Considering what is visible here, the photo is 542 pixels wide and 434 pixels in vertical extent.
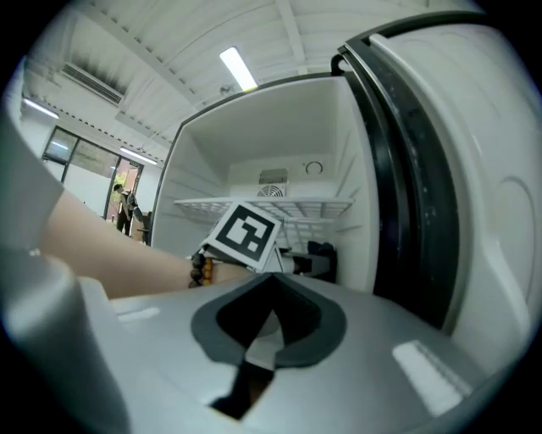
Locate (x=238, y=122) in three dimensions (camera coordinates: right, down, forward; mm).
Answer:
(-78, -201, 253)

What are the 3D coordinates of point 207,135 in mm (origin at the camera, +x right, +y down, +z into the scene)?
(-176, -202, 291)

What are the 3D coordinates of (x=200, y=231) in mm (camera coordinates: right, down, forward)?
(-205, 61, 331)

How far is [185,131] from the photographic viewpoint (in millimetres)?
263

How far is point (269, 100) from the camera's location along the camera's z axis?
7.64 inches

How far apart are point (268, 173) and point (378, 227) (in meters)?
0.33

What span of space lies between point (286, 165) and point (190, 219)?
308mm

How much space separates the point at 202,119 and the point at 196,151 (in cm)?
9.8

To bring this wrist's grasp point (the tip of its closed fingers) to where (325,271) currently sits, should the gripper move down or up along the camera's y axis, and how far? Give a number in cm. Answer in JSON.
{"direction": "down", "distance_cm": 4.5}

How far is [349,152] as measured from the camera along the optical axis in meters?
0.15

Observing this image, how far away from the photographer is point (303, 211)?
0.22 metres

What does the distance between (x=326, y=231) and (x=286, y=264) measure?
0.18 metres

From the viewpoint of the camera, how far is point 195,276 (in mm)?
108

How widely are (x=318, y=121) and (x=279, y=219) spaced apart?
0.25 metres

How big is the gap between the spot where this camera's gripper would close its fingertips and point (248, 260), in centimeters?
2.3

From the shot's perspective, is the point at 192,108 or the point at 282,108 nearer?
the point at 282,108

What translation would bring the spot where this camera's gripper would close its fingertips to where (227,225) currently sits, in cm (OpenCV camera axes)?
(-4.1, -3.7, 2.5)

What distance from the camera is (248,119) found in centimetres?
24.2

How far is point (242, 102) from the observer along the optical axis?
0.662 ft

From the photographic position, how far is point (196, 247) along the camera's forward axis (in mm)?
315

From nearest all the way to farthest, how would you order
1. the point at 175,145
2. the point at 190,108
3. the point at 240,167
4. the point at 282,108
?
the point at 282,108 → the point at 175,145 → the point at 240,167 → the point at 190,108

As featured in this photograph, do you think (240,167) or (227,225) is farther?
(240,167)

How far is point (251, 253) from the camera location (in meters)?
0.12

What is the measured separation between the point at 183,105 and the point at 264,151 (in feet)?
8.89

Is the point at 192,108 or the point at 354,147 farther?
the point at 192,108

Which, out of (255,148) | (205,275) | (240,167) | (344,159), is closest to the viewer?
(205,275)

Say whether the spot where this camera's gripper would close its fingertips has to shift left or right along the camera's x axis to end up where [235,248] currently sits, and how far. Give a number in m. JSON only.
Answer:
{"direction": "left", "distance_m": 0.031}
